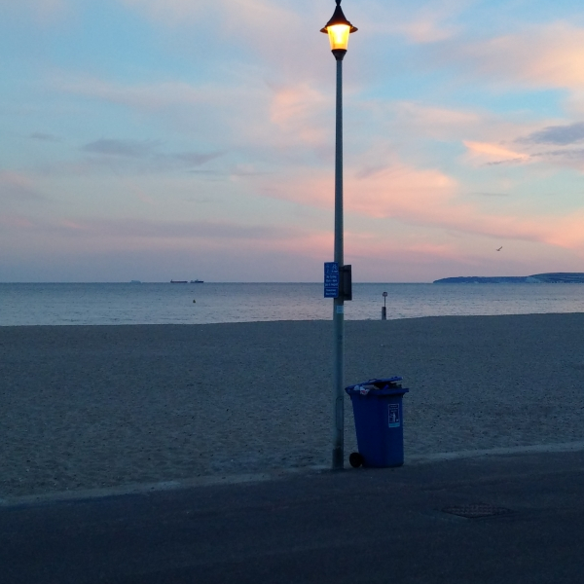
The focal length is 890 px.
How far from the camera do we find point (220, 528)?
754 centimetres

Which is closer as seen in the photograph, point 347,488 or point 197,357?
point 347,488

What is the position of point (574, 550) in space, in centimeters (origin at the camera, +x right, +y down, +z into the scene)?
(212, 193, 666)

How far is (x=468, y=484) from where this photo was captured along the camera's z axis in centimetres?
933

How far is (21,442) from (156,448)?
2.01 metres

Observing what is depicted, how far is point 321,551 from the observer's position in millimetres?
6758

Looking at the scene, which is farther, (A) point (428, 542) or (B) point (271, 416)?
(B) point (271, 416)

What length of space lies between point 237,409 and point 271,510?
802 cm

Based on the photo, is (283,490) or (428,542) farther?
(283,490)

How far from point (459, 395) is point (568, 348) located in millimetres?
12927

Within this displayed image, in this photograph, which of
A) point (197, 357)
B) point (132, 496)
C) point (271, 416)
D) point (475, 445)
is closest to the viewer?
point (132, 496)

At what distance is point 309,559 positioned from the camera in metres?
6.56

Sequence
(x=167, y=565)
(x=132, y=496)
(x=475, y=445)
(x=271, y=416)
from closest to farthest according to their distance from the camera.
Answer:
(x=167, y=565) → (x=132, y=496) → (x=475, y=445) → (x=271, y=416)

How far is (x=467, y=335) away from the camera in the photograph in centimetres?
3668

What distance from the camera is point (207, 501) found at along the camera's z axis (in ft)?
28.3

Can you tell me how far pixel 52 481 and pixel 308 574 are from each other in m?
4.96

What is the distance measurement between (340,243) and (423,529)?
4.10 meters

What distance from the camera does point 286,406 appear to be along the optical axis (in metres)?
16.6

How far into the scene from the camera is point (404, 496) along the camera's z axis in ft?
28.6

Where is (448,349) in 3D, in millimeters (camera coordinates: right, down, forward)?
(5177, 1923, 29463)

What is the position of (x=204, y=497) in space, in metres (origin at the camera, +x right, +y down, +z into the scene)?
(-0.84, 2.00, 8.81)

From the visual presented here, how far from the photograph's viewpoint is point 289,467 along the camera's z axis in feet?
36.0

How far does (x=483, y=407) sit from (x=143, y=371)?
9.74 meters
